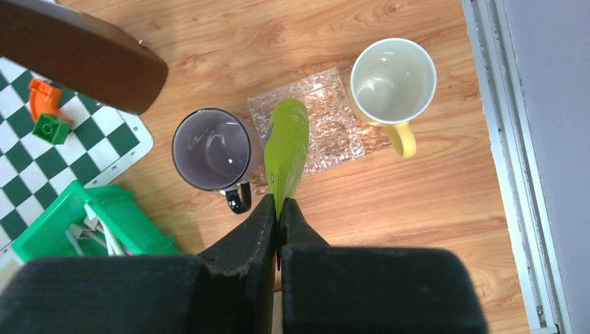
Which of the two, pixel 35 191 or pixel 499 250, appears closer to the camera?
pixel 499 250

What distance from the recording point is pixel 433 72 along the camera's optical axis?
277mm

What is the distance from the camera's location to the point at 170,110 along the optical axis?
0.41 meters

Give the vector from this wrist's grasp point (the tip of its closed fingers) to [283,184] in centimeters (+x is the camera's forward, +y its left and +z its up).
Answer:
(-0.9, -0.2, 0.9)

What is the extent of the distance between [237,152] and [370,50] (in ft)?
0.69

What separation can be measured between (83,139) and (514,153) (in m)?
0.60

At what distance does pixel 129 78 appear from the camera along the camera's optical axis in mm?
357

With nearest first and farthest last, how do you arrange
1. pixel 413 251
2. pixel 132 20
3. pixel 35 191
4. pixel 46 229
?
pixel 413 251, pixel 46 229, pixel 132 20, pixel 35 191

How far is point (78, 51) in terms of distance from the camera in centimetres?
29.2

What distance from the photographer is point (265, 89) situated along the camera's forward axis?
0.40m

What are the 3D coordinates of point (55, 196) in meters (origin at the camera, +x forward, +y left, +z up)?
(0.438, 0.351, -0.046)

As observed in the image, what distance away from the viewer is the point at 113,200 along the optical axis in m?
0.38

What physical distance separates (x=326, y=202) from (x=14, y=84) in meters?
0.48

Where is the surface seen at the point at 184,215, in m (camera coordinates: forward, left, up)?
(0.423, 0.152, -0.071)

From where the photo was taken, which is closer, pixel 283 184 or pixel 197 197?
pixel 283 184

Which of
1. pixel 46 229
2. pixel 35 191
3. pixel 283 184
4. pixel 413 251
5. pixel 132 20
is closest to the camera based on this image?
pixel 413 251

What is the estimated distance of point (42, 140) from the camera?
434mm

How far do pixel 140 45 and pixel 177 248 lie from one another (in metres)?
0.28

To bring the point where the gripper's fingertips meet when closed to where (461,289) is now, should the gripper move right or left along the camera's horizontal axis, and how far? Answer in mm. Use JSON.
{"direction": "right", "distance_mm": 24}

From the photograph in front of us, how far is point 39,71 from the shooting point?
0.28 meters

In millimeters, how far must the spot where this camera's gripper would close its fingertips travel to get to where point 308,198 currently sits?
259

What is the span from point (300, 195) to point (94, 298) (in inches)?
14.84

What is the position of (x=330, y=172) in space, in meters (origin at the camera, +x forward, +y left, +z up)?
(0.400, -0.052, -0.009)

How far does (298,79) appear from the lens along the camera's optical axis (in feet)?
1.30

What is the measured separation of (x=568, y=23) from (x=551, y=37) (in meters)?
0.03

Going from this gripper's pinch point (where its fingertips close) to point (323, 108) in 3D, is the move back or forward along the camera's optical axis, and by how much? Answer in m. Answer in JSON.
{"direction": "forward", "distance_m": 0.234}

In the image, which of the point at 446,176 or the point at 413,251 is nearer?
the point at 413,251
